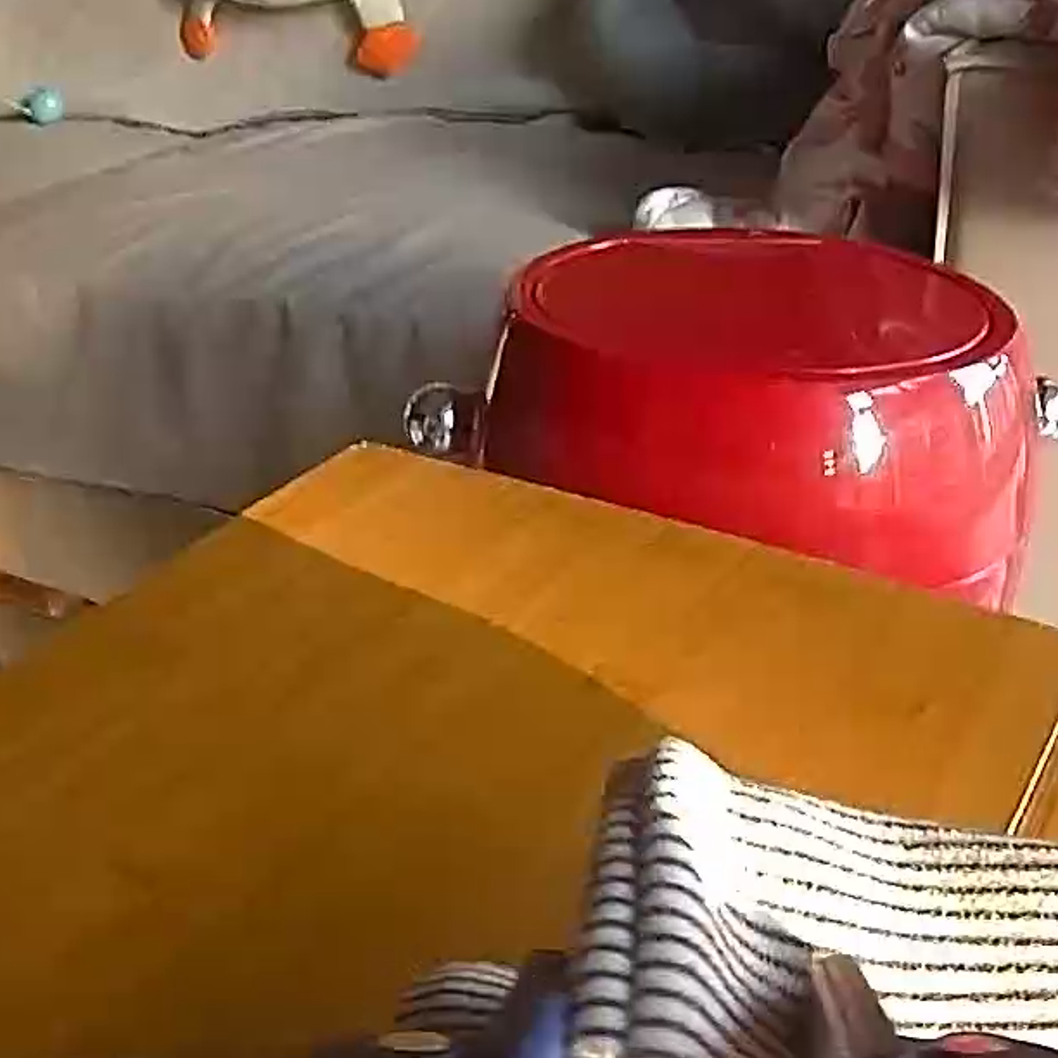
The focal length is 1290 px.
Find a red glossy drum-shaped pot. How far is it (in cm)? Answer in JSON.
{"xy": [759, 410], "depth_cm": 46.2}
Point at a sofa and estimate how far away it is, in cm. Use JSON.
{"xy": [241, 203], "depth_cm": 106.7}
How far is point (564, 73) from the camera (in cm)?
133.2
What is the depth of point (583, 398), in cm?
47.9
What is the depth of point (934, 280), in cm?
57.0
